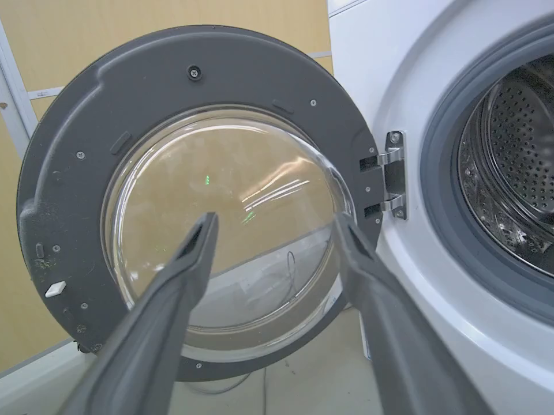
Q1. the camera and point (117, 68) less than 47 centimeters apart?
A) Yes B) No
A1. A) Yes

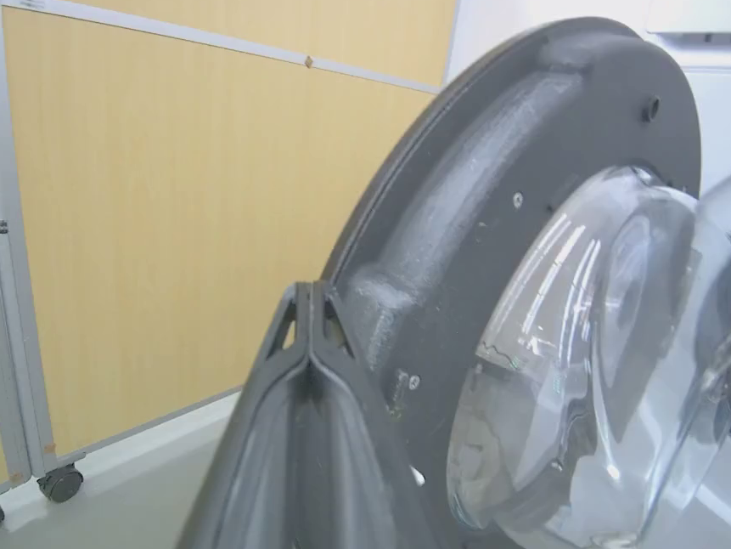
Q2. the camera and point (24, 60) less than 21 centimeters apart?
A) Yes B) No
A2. B) No

